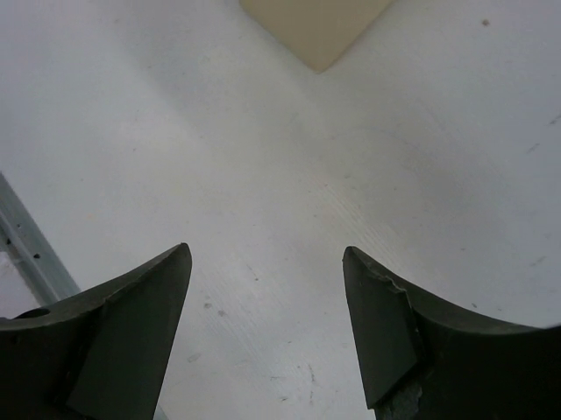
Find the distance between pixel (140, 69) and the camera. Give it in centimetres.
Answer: ~36.0 centimetres
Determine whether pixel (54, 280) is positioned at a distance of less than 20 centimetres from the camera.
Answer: No
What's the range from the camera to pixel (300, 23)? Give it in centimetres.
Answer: ~27.5 centimetres
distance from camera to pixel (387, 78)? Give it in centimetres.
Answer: ~33.0 centimetres
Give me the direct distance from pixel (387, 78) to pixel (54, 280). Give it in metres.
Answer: ~0.398 metres
